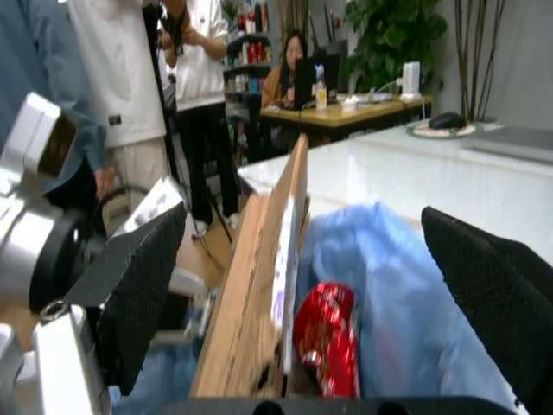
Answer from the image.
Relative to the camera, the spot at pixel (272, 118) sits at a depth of 2105 mm.
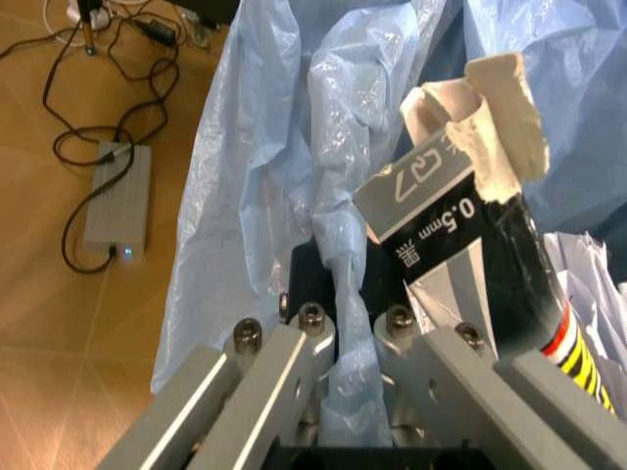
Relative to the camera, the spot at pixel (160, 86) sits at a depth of 1083 mm.
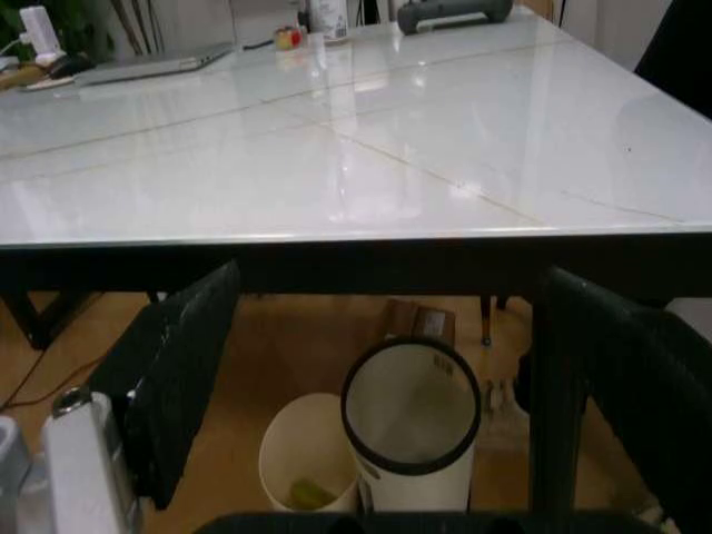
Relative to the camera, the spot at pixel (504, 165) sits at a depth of 264 mm.
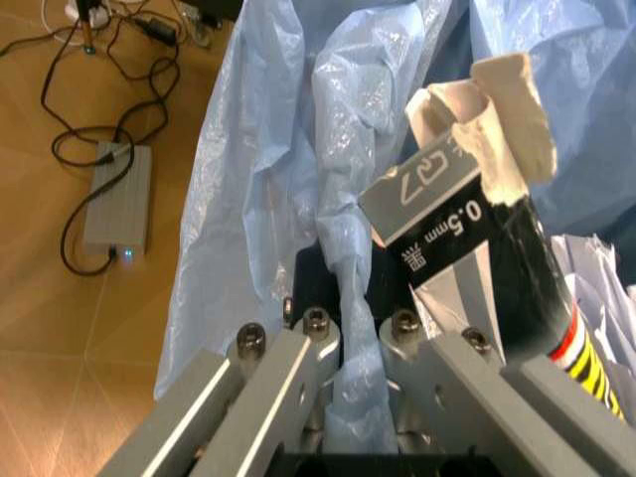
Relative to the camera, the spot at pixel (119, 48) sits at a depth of 1087 mm.
